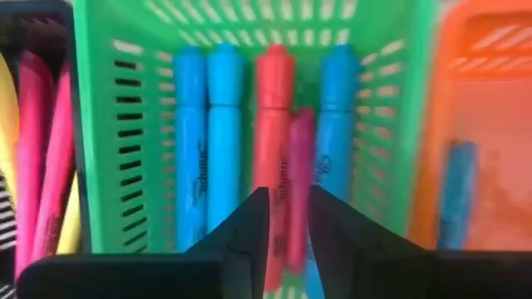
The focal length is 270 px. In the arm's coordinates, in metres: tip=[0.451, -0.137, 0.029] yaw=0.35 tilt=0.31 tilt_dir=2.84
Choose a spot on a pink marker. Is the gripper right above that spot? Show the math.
Pink marker: at (302, 127)
Going straight down, the gripper lands at: (296, 181)
Error right in the image ≈ 0.001 m
Error up in the image ≈ 0.026 m
Image right, in the arm's axes = (cos(yaw), sin(yaw)) = (cos(0.35), sin(0.35)) = (0.939, 0.343)
Image up, in the arm's axes = (-sin(yaw), cos(yaw)) = (-0.343, 0.939)
Move = error right × image right + error up × image up = 0.001 × (0.939, 0.343) + 0.026 × (-0.343, 0.939) = (-0.008, 0.025) m
Target = tip + move = (0.451, -0.137) + (-0.008, 0.025) = (0.443, -0.112) m
Distance to move = √((-0.008)² + 0.025²) = 0.026 m
Lined up (within 0.02 m)? 0.026 ≥ 0.02, so no
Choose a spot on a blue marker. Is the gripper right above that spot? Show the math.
Blue marker: at (189, 61)
Going straight down, the gripper lands at: (296, 181)
Error right in the image ≈ -0.053 m
Error up in the image ≈ 0.058 m
Image right, in the arm's axes = (cos(yaw), sin(yaw)) = (cos(0.35), sin(0.35)) = (0.939, 0.343)
Image up, in the arm's axes = (-sin(yaw), cos(yaw)) = (-0.343, 0.939)
Move = error right × image right + error up × image up = -0.053 × (0.939, 0.343) + 0.058 × (-0.343, 0.939) = (-0.070, 0.036) m
Target = tip + move = (0.451, -0.137) + (-0.070, 0.036) = (0.381, -0.101) m
Distance to move = √((-0.070)² + 0.036²) = 0.079 m
Lined up (within 0.02 m)? 0.079 ≥ 0.02, so no
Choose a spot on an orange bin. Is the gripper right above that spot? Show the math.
Orange bin: at (479, 105)
Going straight down, the gripper lands at: (296, 181)
Error right in the image ≈ 0.080 m
Error up in the image ≈ 0.037 m
Image right, in the arm's axes = (cos(yaw), sin(yaw)) = (cos(0.35), sin(0.35)) = (0.939, 0.343)
Image up, in the arm's axes = (-sin(yaw), cos(yaw)) = (-0.343, 0.939)
Move = error right × image right + error up × image up = 0.080 × (0.939, 0.343) + 0.037 × (-0.343, 0.939) = (0.062, 0.062) m
Target = tip + move = (0.451, -0.137) + (0.062, 0.062) = (0.513, -0.075) m
Distance to move = √(0.062² + 0.062²) = 0.088 m
Lined up (within 0.02 m)? 0.088 ≥ 0.02, so no
